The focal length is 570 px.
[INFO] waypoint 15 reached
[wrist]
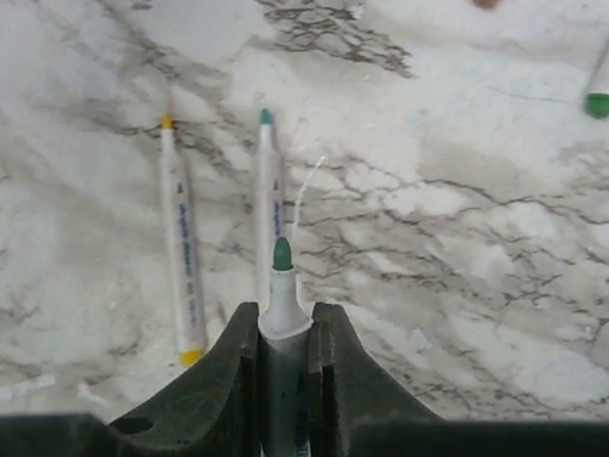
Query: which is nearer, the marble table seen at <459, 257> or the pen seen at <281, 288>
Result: The pen
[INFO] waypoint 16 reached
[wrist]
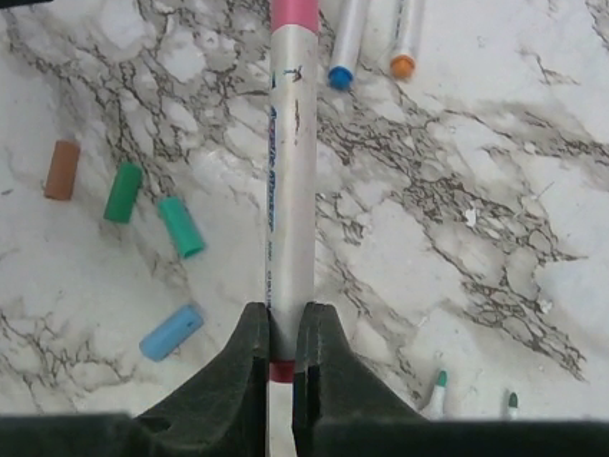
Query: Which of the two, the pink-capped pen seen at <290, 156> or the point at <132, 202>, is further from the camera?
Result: The point at <132, 202>
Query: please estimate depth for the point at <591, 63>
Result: 0.288 metres
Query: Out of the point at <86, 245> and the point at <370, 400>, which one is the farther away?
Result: The point at <86, 245>
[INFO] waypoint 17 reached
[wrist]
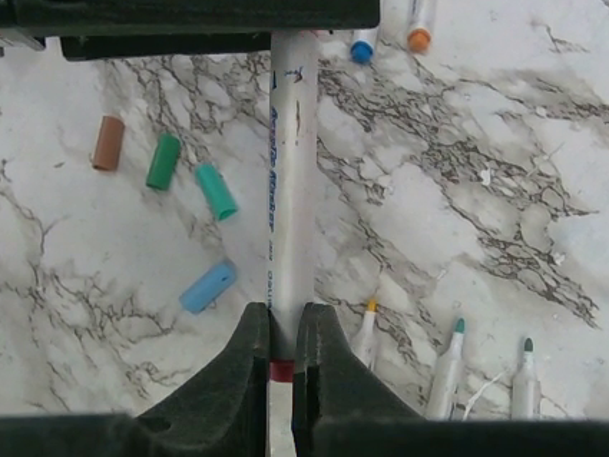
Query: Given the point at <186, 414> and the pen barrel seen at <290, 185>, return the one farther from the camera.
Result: The pen barrel seen at <290, 185>
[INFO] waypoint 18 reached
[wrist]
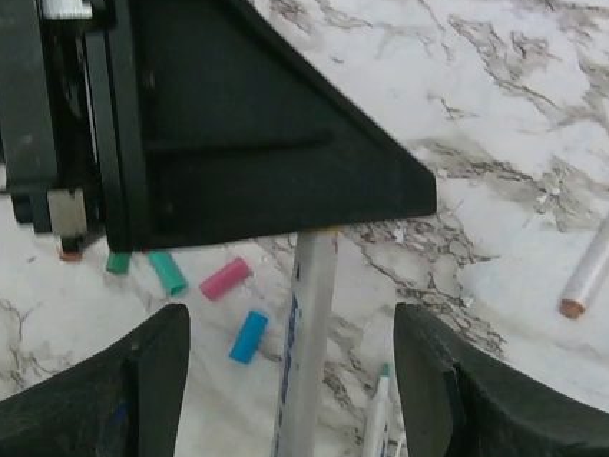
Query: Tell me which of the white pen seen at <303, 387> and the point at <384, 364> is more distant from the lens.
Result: The point at <384, 364>
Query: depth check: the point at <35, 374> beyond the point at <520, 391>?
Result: Yes
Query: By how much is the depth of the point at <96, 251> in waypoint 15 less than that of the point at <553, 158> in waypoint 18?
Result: 0.067 metres
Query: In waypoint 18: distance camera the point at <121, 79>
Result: 0.122 metres
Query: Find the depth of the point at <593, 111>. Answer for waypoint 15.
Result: 0.235 metres
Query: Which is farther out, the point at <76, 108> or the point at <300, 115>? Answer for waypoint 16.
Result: The point at <76, 108>
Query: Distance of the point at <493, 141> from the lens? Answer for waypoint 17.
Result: 0.299 metres
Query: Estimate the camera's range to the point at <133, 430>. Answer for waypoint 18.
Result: 0.099 metres
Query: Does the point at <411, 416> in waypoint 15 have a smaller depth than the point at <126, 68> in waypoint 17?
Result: Yes
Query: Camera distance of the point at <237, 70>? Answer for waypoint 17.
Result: 0.329 metres
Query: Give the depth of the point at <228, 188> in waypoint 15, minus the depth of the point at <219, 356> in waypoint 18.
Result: -0.078 metres
